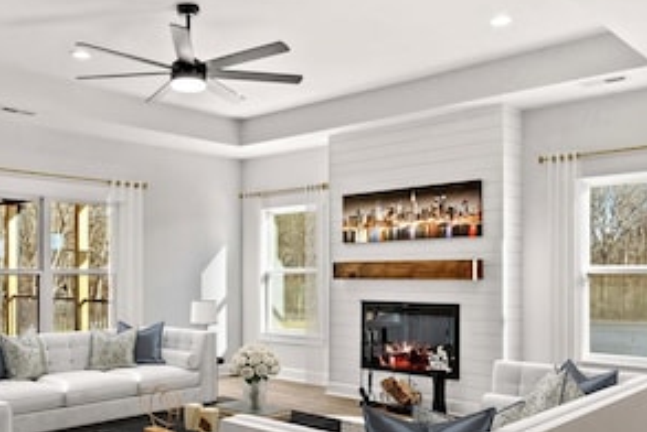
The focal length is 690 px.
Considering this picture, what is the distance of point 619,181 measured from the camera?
5.71 m

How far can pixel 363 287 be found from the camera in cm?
679

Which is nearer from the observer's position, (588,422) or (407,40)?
(588,422)

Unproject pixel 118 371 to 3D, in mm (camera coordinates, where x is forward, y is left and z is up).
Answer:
(5401, 1691, -1276)

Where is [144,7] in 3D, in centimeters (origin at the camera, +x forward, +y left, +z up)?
(419, 111, 127)

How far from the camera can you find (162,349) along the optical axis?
234 inches

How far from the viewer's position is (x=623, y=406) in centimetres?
291

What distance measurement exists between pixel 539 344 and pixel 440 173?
1.69 metres

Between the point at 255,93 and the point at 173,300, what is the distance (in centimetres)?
258

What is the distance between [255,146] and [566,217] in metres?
3.24

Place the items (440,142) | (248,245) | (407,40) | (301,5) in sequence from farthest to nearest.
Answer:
(248,245)
(440,142)
(407,40)
(301,5)

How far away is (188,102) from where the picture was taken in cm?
667

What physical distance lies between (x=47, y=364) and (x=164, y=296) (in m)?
2.33

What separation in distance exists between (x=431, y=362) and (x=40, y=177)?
158 inches

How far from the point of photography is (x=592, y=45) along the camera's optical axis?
5163mm

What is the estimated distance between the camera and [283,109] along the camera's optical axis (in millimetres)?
7068

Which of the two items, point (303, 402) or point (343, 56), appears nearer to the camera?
point (343, 56)

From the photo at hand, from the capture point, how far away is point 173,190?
7576 mm

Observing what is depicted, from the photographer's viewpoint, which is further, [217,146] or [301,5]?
[217,146]

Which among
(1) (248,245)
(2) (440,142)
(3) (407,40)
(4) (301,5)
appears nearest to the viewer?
(4) (301,5)

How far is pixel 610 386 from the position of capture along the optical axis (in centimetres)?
314

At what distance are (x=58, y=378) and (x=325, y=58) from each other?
3191mm

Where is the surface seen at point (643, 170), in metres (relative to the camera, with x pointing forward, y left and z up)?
(5.54, -2.37, 0.32)
